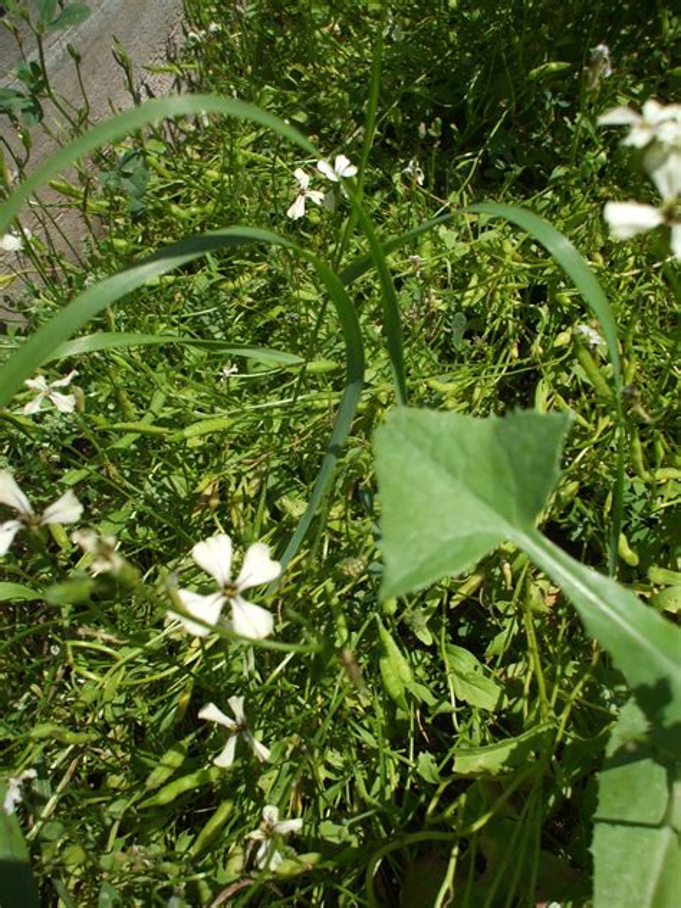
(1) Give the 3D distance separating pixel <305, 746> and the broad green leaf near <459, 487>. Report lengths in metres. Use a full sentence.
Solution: The straight-line distance between pixel <305, 746> and the broad green leaf near <459, 487> is 0.129 meters.
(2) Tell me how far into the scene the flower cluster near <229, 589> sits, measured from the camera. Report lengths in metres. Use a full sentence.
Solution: The camera is separated from the flower cluster near <229, 589> by 0.342 meters.
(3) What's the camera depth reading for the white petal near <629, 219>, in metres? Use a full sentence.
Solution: From where the picture was taken, the white petal near <629, 219> is about 0.314 meters away.
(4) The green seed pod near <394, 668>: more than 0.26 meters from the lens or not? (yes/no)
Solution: Yes.
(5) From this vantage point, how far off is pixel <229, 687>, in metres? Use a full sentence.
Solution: Relative to the camera, pixel <229, 687> sits at a depth of 0.410 meters.
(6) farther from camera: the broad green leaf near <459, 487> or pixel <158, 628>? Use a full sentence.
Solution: Comparing how far the broad green leaf near <459, 487> and pixel <158, 628> are from the camera, the farther is pixel <158, 628>.
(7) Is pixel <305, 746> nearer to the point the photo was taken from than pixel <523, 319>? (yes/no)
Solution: Yes.
